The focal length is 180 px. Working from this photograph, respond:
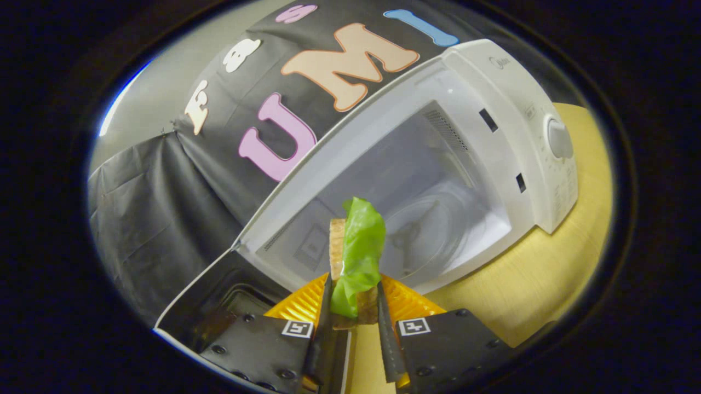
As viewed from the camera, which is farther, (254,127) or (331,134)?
(254,127)

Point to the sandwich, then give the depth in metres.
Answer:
(356, 246), 0.110 metres

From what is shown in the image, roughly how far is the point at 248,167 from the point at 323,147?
0.596m

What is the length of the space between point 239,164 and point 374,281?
709 mm

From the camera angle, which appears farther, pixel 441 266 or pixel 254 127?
pixel 254 127

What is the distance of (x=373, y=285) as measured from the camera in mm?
100

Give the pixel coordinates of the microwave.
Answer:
[509,110]

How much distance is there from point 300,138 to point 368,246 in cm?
49.7

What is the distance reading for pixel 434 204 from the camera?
29.7 centimetres

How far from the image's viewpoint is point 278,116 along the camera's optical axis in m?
0.475

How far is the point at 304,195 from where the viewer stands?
0.151 meters

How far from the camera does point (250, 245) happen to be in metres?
0.198

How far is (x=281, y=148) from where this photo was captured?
20.82 inches

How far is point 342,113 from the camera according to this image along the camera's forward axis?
44.8 centimetres

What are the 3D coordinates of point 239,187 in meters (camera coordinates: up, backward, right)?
(0.068, -0.632, -0.473)

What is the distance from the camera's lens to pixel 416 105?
10.8 cm

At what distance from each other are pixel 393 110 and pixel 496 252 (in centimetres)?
21.1

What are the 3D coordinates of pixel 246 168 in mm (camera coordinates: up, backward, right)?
(147, -586, -411)

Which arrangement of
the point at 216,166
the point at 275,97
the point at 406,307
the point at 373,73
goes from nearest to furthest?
the point at 406,307
the point at 373,73
the point at 275,97
the point at 216,166
